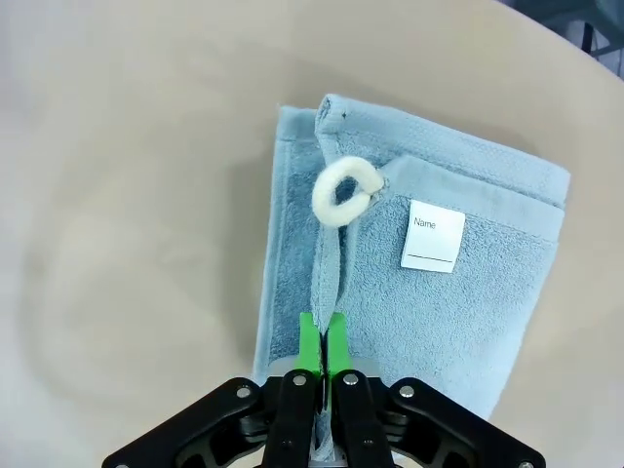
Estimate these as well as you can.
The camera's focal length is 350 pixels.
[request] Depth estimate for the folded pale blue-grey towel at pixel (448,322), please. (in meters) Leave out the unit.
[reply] 0.174
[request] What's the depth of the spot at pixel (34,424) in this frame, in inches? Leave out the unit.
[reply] 9.1
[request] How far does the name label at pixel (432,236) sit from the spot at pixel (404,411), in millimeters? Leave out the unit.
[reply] 90
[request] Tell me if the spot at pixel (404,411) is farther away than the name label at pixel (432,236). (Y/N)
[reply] N
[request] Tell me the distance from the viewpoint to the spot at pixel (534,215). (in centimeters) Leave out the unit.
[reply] 15.6
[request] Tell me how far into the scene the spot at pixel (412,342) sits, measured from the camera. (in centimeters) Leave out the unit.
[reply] 17.6
